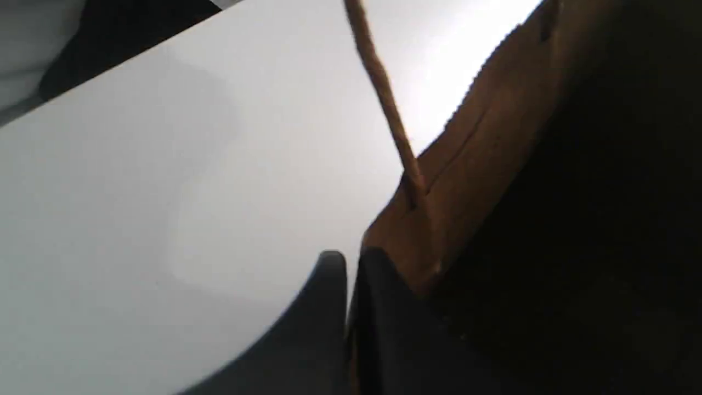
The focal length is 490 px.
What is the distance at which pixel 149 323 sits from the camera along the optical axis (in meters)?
0.334

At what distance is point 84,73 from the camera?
3.306ft

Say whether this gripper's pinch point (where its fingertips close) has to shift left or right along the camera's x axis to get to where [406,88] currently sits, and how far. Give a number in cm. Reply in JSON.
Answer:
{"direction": "right", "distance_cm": 5.7}

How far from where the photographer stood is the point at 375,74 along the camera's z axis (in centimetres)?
47.6

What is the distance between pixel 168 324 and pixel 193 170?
116 millimetres

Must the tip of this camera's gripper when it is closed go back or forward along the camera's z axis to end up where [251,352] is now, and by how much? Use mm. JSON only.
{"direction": "back", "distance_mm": 50}

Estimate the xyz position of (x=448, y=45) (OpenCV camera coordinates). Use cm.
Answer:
(10.7, -12.8, 51.5)

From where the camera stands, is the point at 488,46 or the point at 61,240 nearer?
the point at 61,240

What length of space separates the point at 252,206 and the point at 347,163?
91 mm

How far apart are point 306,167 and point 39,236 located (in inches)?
7.74

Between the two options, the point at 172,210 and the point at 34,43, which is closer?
the point at 172,210

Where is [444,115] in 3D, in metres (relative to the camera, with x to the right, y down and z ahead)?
(0.095, -0.051, 0.474)

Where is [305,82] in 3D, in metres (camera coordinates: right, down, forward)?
(-0.036, -0.079, 0.450)

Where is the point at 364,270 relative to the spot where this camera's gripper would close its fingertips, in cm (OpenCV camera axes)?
(0.2, -0.8, -1.8)

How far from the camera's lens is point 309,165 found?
1.360ft

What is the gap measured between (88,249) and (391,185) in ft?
0.775

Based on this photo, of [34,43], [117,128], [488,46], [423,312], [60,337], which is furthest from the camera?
[34,43]

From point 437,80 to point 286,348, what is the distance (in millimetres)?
444

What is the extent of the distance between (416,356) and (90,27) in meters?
1.178

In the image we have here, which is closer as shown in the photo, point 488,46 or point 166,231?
point 166,231

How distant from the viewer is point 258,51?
0.451 meters

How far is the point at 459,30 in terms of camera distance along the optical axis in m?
0.528

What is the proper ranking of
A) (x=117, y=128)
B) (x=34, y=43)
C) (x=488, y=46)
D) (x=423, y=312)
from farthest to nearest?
(x=34, y=43) → (x=488, y=46) → (x=117, y=128) → (x=423, y=312)

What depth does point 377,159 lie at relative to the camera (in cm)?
43.4

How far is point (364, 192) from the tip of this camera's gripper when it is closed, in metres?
0.295

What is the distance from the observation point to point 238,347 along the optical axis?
342 mm

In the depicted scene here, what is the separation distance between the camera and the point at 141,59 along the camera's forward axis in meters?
0.418
